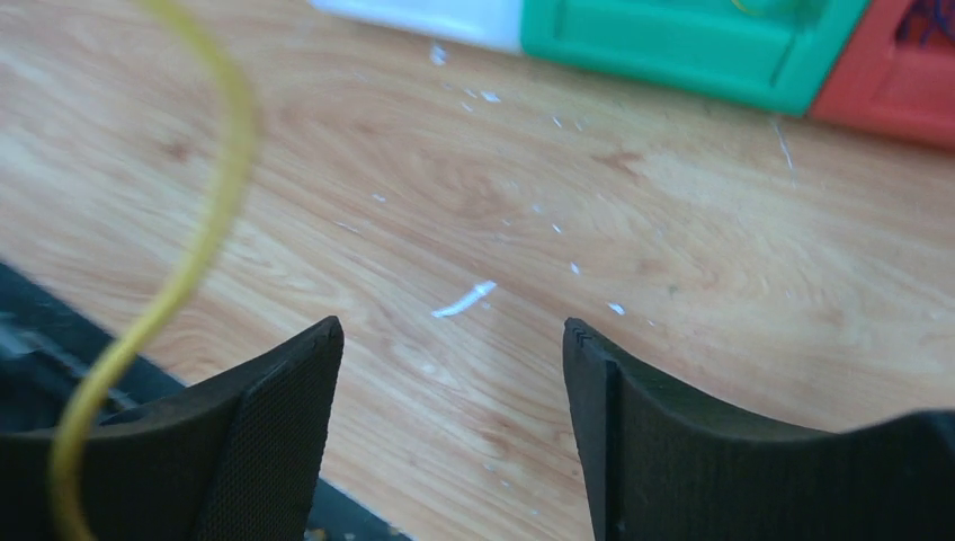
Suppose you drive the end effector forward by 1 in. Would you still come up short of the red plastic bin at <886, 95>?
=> Yes
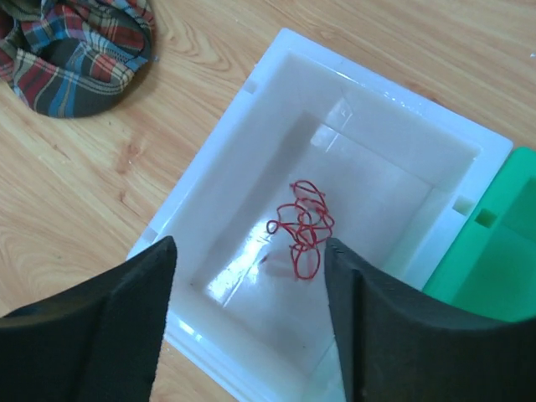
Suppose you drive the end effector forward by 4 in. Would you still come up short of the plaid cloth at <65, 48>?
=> Yes
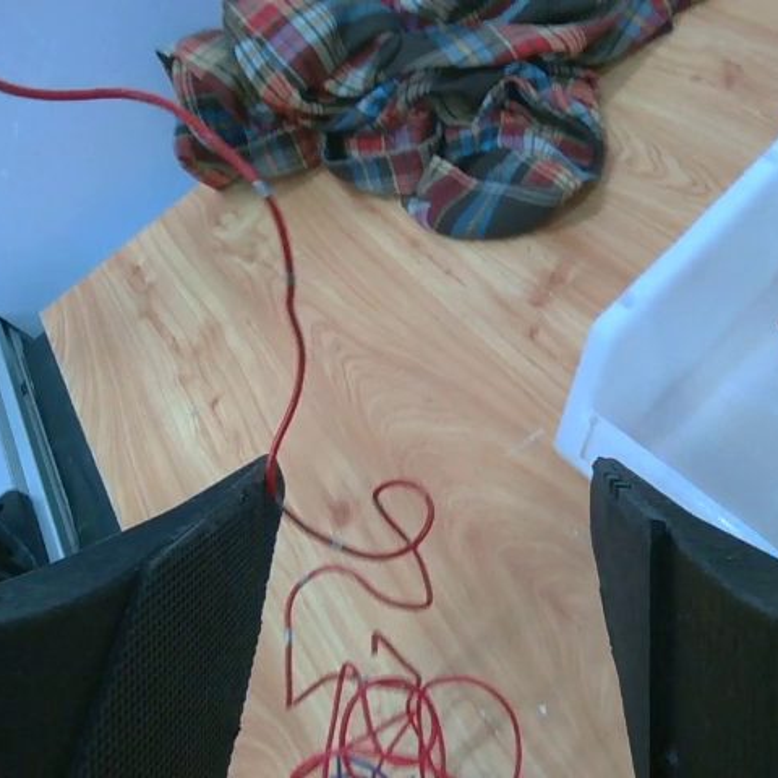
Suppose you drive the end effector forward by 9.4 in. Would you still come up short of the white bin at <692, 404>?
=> No
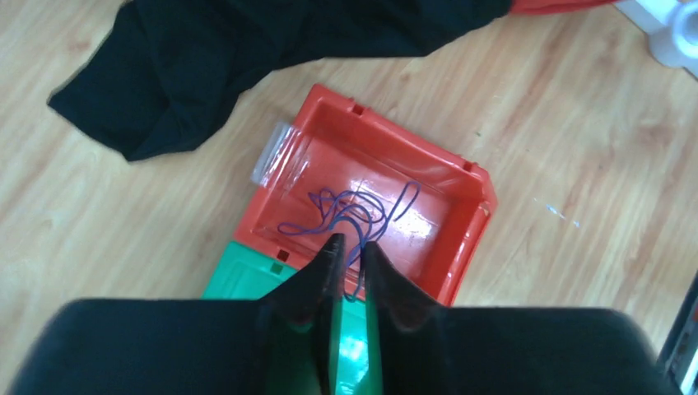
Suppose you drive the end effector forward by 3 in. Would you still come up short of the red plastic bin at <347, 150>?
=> Yes
